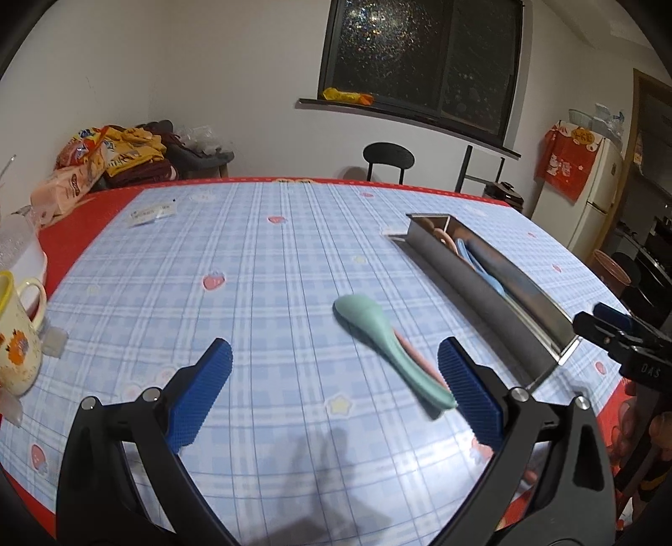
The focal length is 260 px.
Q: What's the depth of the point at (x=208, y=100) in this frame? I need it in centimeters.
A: Around 91.8 cm.
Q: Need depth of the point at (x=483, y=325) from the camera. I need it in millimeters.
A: About 250 mm.
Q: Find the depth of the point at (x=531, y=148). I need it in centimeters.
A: Maybe 141.2 cm.
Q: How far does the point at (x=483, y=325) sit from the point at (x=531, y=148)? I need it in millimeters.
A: The distance is about 2041 mm.
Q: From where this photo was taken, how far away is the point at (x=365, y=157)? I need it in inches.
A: Its depth is about 45.3 in.
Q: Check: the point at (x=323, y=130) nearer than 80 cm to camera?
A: no
